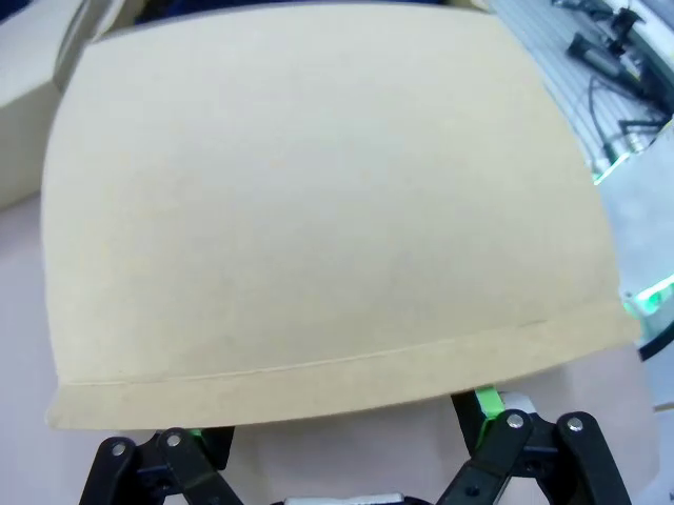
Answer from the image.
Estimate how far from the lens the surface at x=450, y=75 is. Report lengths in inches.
That's 6.6 in.

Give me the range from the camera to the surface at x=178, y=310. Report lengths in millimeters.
Approximately 123 mm.

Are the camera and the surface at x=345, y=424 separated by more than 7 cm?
yes

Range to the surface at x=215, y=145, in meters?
That's 0.148 m.

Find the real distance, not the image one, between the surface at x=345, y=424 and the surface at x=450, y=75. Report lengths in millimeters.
Just about 179 mm.

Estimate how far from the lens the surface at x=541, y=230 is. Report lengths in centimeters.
It's roughly 14.5 cm from the lens.

